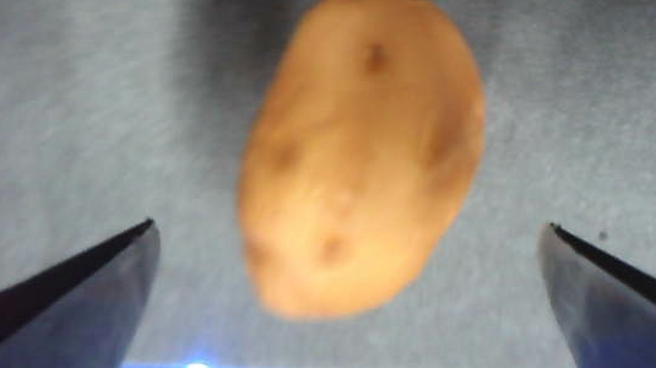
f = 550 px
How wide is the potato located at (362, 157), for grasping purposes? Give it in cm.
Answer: 6.0 centimetres
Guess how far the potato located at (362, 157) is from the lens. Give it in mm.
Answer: 132 millimetres
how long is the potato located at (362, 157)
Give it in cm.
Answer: 9.1 centimetres
